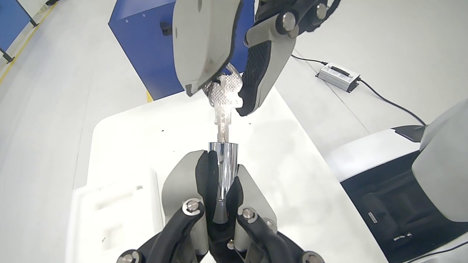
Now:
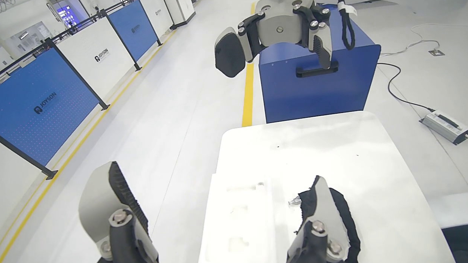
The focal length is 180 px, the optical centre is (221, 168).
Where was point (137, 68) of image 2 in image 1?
[9, 59]
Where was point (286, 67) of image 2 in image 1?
[146, 23]
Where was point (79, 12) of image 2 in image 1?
out of view
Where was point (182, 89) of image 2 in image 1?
[68, 75]
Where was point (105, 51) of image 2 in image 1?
out of view
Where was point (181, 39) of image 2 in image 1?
[62, 15]
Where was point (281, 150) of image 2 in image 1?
[167, 134]
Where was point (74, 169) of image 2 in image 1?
out of view
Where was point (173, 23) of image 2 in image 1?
out of view
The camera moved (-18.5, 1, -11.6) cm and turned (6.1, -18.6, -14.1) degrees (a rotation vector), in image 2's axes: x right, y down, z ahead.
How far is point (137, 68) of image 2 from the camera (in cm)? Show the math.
In image 1: (9, 59)
Lens distortion: too large to triangulate
Estimated depth ≈ 391.9 cm
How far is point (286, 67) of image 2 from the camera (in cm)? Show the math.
In image 1: (146, 23)
Lens distortion: too large to triangulate
Estimated depth ≈ 65.6 cm
